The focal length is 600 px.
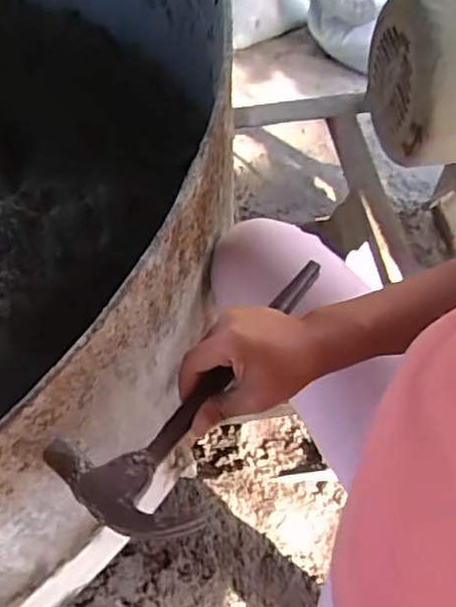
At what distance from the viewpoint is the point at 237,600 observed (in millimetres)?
1155

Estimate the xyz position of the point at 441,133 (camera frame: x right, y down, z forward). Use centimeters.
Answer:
(29.6, -23.5, 83.6)

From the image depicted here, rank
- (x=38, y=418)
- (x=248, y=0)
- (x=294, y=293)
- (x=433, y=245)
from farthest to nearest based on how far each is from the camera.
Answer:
(x=248, y=0), (x=433, y=245), (x=294, y=293), (x=38, y=418)

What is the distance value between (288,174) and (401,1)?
1068mm

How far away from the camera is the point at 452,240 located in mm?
1266

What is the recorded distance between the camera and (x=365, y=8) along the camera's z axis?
78.98 inches

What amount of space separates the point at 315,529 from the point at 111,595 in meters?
0.59

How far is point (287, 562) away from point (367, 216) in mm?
760

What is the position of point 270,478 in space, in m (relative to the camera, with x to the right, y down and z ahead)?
(0.097, 0.397, 1.358)

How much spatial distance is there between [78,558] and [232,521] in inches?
23.34

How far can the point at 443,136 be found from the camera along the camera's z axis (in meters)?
0.84

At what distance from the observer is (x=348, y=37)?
207.8 cm

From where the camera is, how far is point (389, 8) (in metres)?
0.88

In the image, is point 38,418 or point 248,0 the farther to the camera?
point 248,0

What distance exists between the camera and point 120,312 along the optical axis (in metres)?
0.46

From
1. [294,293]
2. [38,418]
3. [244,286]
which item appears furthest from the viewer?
[244,286]

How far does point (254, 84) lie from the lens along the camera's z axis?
218.5 cm

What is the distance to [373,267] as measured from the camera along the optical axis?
1163mm

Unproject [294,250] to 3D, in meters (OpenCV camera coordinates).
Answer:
(0.073, -0.058, 0.657)

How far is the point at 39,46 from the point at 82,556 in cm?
108.5

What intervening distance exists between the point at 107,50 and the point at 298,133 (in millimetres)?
878

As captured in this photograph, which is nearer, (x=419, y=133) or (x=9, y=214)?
(x=9, y=214)

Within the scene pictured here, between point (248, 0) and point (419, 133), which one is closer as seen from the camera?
point (419, 133)
